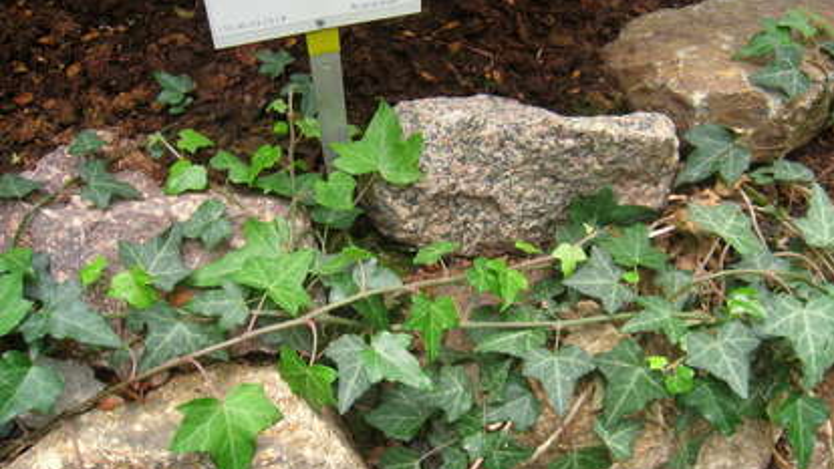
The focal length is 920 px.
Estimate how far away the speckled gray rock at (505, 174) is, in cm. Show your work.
Edge pixels: (399, 124), (680, 153)
Actual size ~ 17.9 cm
Size in pixels = sqrt((680 - 399)**2 + (153 - 124)**2) = 282 px
Depth = focal length * actual size / size in pixels = 920 * 17.9 / 282 = 58.4 cm
